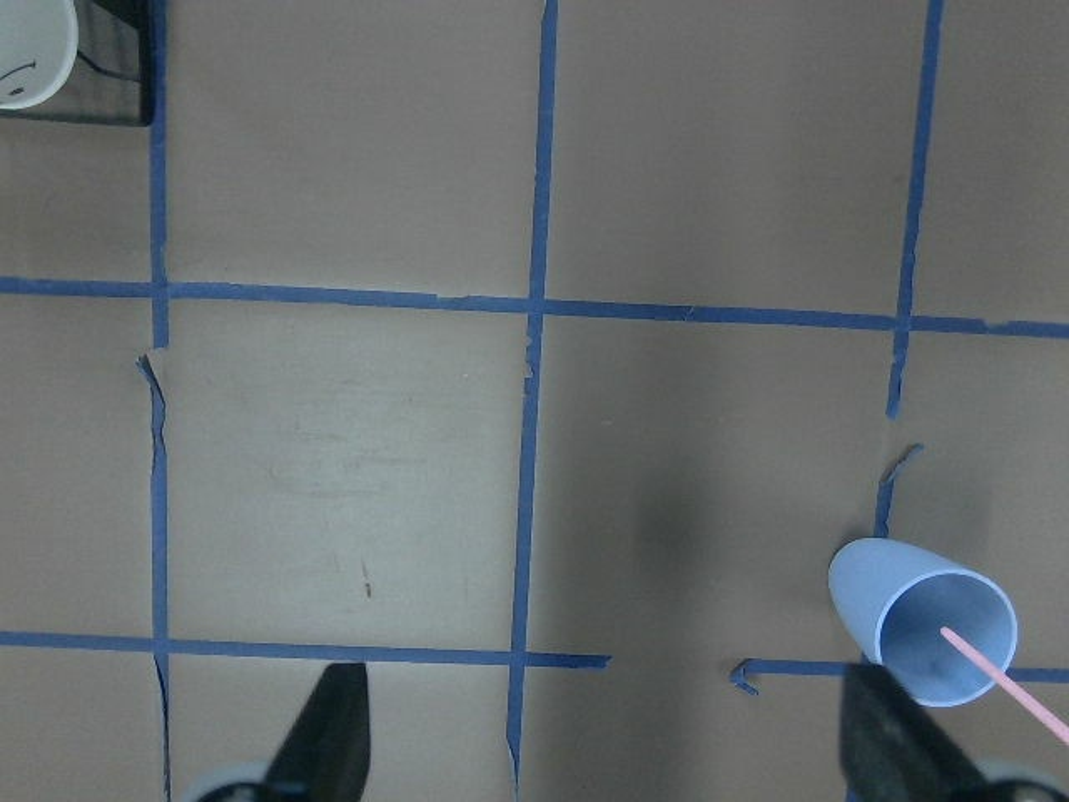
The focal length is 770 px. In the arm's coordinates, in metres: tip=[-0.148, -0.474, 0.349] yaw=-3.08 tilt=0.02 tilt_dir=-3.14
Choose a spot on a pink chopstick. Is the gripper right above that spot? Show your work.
Pink chopstick: pixel (1029, 702)
Where the gripper would land: (547, 433)
Offset right in the image ≈ 0.228 m
Offset up in the image ≈ -0.112 m
Image right, in the arm's axes = (cos(yaw), sin(yaw)) = (cos(-3.08), sin(-3.08)) = (-0.998, -0.062)
Image up, in the arm's axes = (-sin(yaw), cos(yaw)) = (0.062, -0.998)
Move = offset right * image right + offset up * image up = 0.228 * (-0.998, -0.062) + (-0.112) * (0.062, -0.998) = (-0.234, 0.098) m
Goal = tip + move = (-0.148, -0.474) + (-0.234, 0.098) = (-0.382, -0.376) m
Distance to move = sqrt((-0.234)^2 + 0.098^2) = 0.254 m
Lined up (within 0.02 m)? 0.254 >= 0.02, so no
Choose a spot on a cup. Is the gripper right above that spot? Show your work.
Cup: pixel (896, 592)
Where the gripper would land: (547, 433)
Offset right in the image ≈ 0.188 m
Offset up in the image ≈ -0.077 m
Image right, in the arm's axes = (cos(yaw), sin(yaw)) = (cos(-3.08), sin(-3.08)) = (-0.998, -0.062)
Image up, in the arm's axes = (-sin(yaw), cos(yaw)) = (0.062, -0.998)
Move = offset right * image right + offset up * image up = 0.188 * (-0.998, -0.062) + (-0.077) * (0.062, -0.998) = (-0.192, 0.065) m
Goal = tip + move = (-0.148, -0.474) + (-0.192, 0.065) = (-0.340, -0.409) m
Distance to move = sqrt((-0.192)^2 + 0.065^2) = 0.203 m
Lined up (within 0.02 m)? 0.203 >= 0.02, so no
